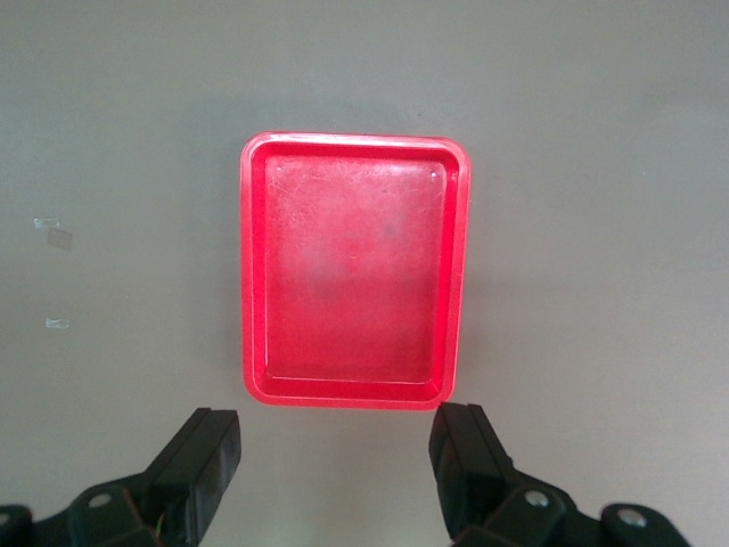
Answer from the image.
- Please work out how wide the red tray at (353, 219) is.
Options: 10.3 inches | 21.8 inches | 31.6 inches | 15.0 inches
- 10.3 inches
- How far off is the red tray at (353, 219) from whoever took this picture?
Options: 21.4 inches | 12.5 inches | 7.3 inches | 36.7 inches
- 21.4 inches
